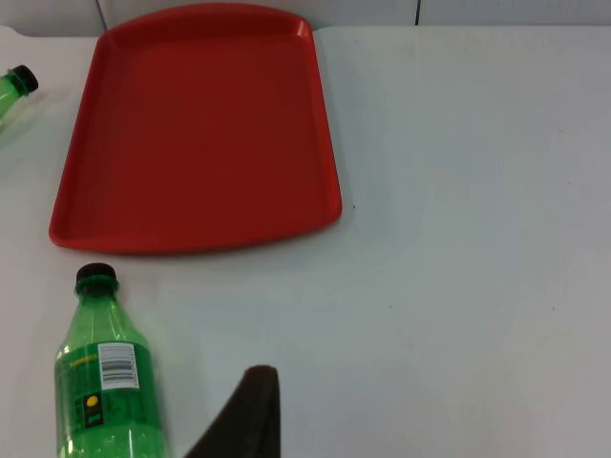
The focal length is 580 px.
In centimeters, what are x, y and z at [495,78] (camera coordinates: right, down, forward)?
(21.3, -18.6, 65.2)

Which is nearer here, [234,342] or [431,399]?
[431,399]

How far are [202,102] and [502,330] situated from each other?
39.6 centimetres

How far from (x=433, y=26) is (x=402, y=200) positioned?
308 millimetres

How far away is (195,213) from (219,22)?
0.30m

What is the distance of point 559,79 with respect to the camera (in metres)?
0.65

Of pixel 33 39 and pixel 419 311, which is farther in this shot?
pixel 33 39

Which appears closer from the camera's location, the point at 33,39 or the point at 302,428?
the point at 302,428

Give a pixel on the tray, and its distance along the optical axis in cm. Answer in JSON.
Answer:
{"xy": [196, 125], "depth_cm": 61.6}

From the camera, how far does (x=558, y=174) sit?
21.67 inches

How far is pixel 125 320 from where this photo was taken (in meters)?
0.43

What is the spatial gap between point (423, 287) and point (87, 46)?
1.723ft

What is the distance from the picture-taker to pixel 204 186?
555mm

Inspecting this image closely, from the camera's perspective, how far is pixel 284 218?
1.718ft

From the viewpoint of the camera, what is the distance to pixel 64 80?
0.68 meters

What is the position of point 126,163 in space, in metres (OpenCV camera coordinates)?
(-0.176, -0.082, 0.580)

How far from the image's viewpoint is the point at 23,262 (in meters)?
0.51

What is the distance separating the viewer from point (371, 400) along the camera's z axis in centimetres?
41.1
